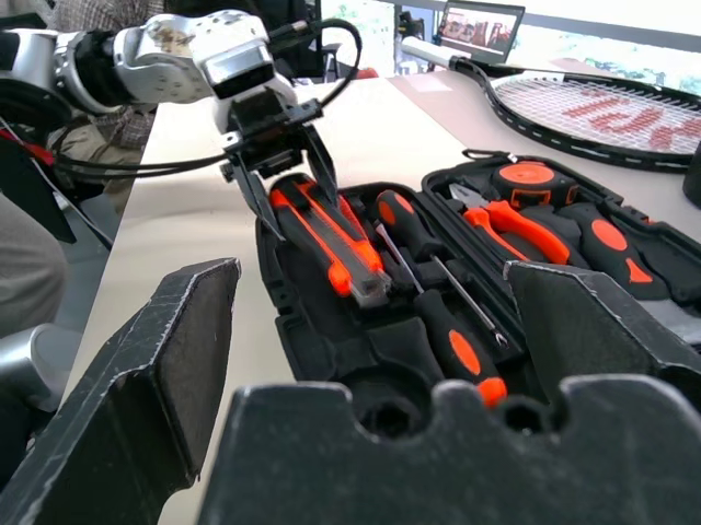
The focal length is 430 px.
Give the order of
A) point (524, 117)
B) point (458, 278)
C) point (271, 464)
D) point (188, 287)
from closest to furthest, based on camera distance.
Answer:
point (271, 464) → point (188, 287) → point (458, 278) → point (524, 117)

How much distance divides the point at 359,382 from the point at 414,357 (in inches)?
1.31

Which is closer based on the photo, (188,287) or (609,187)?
(188,287)

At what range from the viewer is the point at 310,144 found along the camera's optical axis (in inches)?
12.02

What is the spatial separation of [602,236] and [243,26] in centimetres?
28.0

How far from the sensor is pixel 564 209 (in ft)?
1.139

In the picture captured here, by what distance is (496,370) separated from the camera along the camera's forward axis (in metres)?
0.229

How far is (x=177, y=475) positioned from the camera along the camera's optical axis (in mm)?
68

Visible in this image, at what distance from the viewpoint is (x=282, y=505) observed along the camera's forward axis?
0.040m

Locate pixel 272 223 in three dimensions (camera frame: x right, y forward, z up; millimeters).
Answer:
(-48, 287, 24)

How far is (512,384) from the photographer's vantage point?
23.7 cm

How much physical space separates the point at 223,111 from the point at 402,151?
0.271m

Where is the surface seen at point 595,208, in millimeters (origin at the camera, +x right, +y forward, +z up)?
(199, 341, 41)

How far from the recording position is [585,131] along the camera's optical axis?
509 mm

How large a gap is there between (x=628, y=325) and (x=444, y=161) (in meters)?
0.461

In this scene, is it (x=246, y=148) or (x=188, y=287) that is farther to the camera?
(x=246, y=148)

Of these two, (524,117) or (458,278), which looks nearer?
(458,278)

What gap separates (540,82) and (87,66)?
2.041 ft

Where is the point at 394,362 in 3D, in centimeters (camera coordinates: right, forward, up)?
(2.7, 23.7, -5.6)

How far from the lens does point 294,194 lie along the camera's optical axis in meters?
0.294

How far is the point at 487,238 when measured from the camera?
1.020 ft

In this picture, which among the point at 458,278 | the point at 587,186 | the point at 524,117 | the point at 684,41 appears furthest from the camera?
the point at 684,41

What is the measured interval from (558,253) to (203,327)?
281 mm
